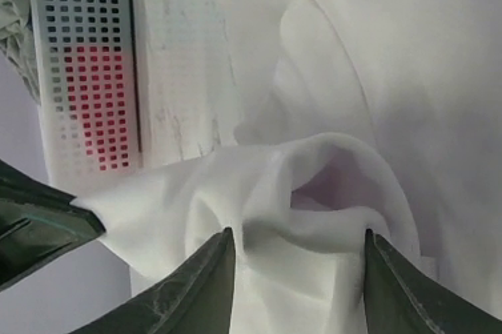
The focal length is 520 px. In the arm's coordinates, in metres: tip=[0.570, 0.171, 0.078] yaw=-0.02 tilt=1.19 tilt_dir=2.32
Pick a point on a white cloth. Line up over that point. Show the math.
White cloth: at (396, 49)
Going straight down, the gripper lands at: (321, 240)
Offset right in the picture ≈ -0.033 m (measured in the arm's xy plane; from this camera angle, the point appears right of the landing spot)
Offset up in the picture ≈ 0.059 m
Picture right, in the arm's axes = (cos(yaw), sin(yaw)) = (cos(-0.02), sin(-0.02)) = (1.000, -0.020)
Picture up, in the arm's axes = (-sin(yaw), cos(yaw)) = (0.020, 1.000)
Move = offset right · picture right + offset up · picture up = -0.033 · (1.000, -0.020) + 0.059 · (0.020, 1.000) = (-0.032, 0.060) m
Goal = tip + move = (0.570, 0.171) + (-0.032, 0.060) = (0.538, 0.231) m
Length of the move = √((-0.032)² + 0.060²) = 0.068 m
Lined up before the move (within 0.02 m)? 0.068 ≥ 0.02, so no
